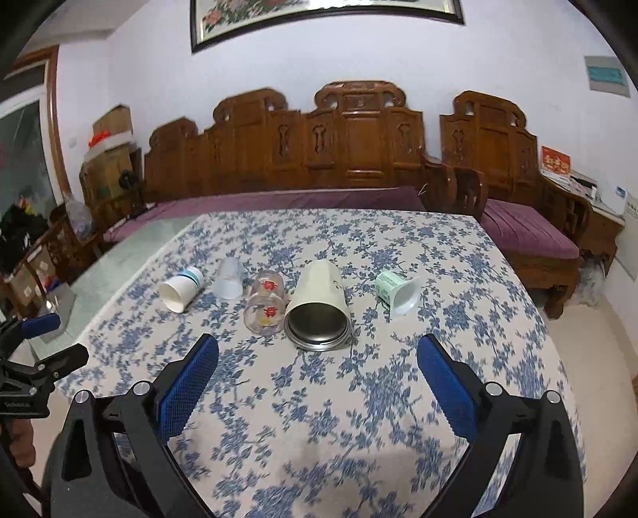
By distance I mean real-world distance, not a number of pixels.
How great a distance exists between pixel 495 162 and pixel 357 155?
2.770ft

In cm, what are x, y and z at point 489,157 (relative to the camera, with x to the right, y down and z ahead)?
(100.2, -65.3, 106.6)

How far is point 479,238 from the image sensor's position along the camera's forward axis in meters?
0.572

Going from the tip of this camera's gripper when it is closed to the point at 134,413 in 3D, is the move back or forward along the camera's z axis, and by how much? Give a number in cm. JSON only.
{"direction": "back", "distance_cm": 7.8}

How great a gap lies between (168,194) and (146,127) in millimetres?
705

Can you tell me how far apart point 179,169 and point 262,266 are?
1573 mm

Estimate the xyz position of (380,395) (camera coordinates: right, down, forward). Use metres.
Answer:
(0.080, 0.160, 0.274)

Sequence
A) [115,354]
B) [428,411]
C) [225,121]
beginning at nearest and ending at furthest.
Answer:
[428,411] < [115,354] < [225,121]

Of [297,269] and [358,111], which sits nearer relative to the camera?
[297,269]

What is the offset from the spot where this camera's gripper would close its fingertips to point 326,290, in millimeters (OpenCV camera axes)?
(11, -7, 200)

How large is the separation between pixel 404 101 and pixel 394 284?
125.0 centimetres

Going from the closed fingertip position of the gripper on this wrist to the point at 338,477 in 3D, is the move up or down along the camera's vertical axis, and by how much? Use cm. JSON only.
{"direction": "down", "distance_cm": 18.7}

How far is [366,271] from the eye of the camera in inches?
19.28

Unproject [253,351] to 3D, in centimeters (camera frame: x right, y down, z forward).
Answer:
(-9.6, 12.5, 34.9)

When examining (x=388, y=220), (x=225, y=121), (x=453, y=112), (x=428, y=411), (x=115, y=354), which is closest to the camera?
(x=428, y=411)

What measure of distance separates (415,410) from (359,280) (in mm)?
271

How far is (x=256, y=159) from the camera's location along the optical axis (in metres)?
1.408

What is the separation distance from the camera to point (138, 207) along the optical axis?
1.564 m

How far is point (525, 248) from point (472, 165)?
672mm

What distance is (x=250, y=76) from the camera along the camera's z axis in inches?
46.22

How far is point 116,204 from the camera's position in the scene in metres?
1.395

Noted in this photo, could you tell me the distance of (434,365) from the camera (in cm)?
9.2

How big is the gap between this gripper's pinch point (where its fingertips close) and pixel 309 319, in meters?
0.216

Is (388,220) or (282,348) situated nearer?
(282,348)

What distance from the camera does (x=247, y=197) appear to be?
53.57 inches

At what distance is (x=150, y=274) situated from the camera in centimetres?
55.6

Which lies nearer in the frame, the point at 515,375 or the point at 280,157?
the point at 515,375
